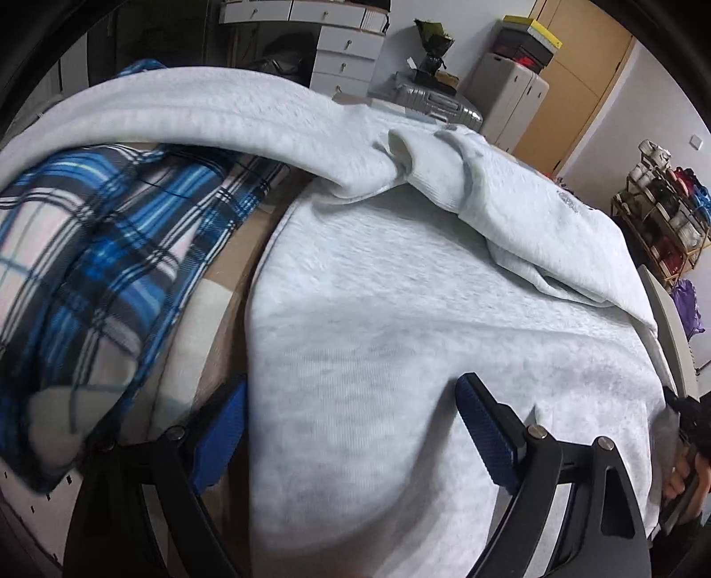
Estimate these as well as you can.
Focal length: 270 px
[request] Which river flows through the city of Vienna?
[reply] The Danube
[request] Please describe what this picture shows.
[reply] A gripper with black jaws is positioned over a light grey garment laid out beside a blue plaid cloth item, with white drawers, a door and a shoe rack in the background of the room.
[request] Would the point at (x=420, y=285) be more than 6.6 centimeters from the camera in this shot?
[reply] yes
[request] depth of the grey sweatshirt near (x=400, y=311)
[cm] Digits only.
[reply] 13.7
[request] Along the viewing direction, how far away is the point at (x=325, y=192) (cm)? Digits only.
[reply] 14.4
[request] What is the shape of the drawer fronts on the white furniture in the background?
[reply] The drawer fronts are rectangular.
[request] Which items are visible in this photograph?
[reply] The photograph shows a light grey garment, a blue plaid cloth item, white drawers, a silver case, a door, a rack of shoes and two black gripper jaws.
[request] Camera-to-point at (x=195, y=490) range (cm)? Digits only.
[reply] 4.8
